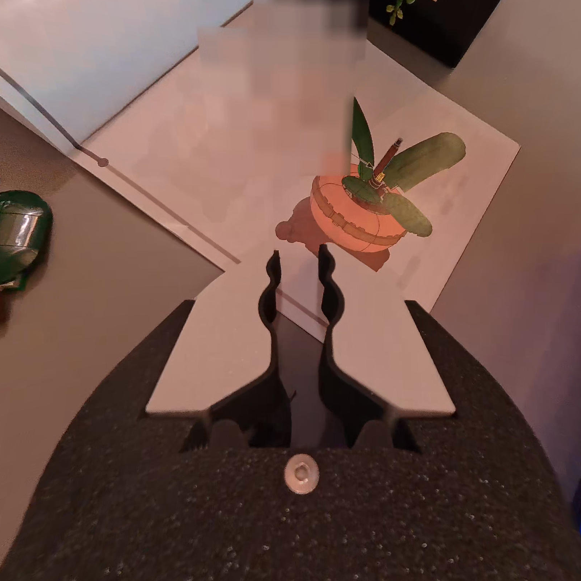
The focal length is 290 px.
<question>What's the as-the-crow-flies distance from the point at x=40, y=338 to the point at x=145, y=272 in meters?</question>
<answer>Estimated: 0.050 m.</answer>
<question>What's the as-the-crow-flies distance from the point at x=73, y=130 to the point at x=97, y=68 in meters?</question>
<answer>Estimated: 0.033 m.</answer>
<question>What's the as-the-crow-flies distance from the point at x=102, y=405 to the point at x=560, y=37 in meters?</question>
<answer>Estimated: 0.351 m.</answer>
